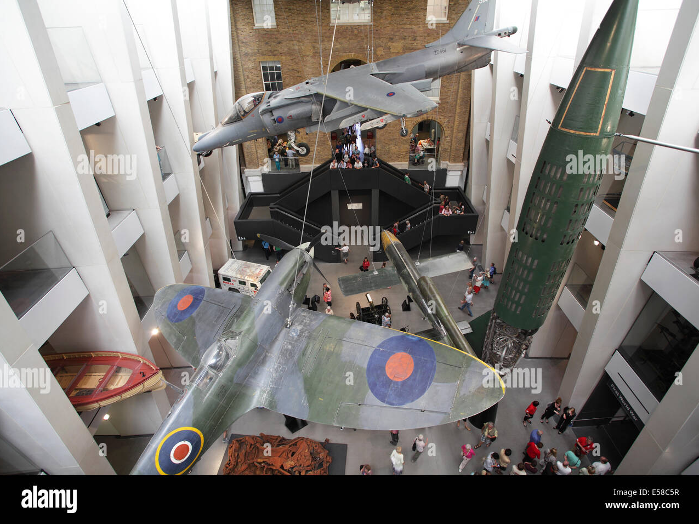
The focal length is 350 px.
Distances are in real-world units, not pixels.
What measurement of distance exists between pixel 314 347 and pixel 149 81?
936 centimetres

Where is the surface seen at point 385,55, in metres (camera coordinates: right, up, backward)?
(1.85, 10.52, -17.68)

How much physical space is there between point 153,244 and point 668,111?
40.8ft

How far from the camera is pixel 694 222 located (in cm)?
727

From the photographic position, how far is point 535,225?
19.1ft

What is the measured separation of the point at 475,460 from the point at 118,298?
9742mm

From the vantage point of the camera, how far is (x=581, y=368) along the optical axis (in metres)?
9.37

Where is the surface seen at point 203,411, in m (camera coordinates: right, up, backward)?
(-2.90, -2.98, -6.91)

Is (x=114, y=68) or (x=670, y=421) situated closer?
(x=670, y=421)

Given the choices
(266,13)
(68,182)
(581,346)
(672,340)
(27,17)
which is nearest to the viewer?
(27,17)

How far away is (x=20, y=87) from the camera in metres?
5.57

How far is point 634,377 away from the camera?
8.23m

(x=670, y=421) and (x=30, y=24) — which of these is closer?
(x=30, y=24)

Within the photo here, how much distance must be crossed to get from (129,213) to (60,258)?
2.77 m

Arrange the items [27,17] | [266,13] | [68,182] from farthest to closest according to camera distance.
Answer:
[266,13]
[68,182]
[27,17]

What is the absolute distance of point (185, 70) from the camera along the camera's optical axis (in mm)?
11812

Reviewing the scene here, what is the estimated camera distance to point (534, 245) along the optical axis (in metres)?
5.93

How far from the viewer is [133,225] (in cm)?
938

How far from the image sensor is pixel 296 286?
9.78m

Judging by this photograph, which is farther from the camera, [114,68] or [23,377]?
[114,68]

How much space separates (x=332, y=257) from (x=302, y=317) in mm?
8914

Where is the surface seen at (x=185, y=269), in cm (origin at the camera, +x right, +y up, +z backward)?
(-575, -26, -1215)

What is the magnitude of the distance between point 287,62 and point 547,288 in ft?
56.7
